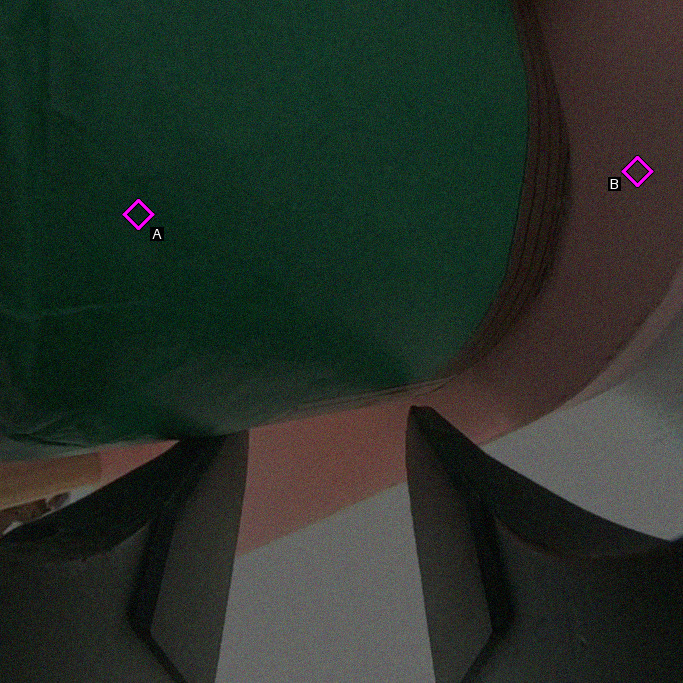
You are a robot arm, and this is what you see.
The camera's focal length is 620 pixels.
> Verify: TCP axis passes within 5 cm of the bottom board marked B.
No
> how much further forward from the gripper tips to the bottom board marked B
Roughly 2.6 cm
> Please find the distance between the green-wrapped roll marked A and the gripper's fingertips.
Roughly 8.4 cm
